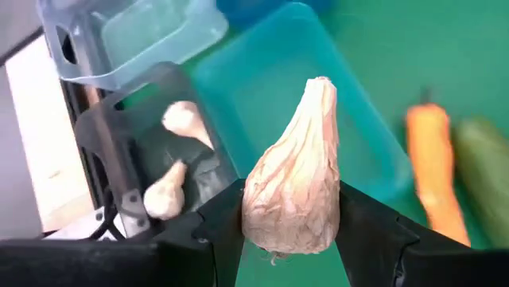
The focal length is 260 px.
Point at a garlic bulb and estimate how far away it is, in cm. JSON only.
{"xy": [183, 122], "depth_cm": 29.4}
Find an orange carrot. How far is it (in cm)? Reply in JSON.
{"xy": [430, 148], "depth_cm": 23.5}
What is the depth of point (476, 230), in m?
0.239
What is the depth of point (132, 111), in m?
0.308
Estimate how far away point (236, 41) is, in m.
0.314
